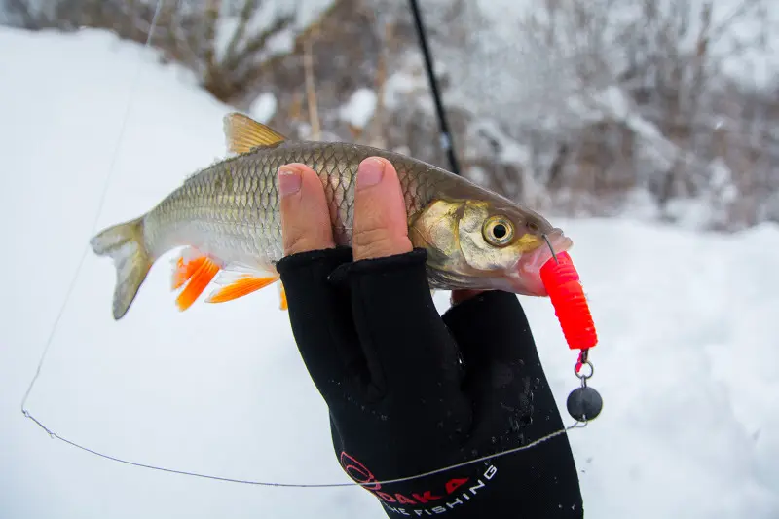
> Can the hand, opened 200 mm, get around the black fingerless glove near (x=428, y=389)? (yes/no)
Yes
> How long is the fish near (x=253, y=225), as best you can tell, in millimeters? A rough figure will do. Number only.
202
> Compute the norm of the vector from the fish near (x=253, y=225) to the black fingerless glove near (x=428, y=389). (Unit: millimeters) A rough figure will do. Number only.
108
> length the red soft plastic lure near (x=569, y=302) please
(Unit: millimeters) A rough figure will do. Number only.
37
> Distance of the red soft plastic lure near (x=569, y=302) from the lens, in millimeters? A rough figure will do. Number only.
182
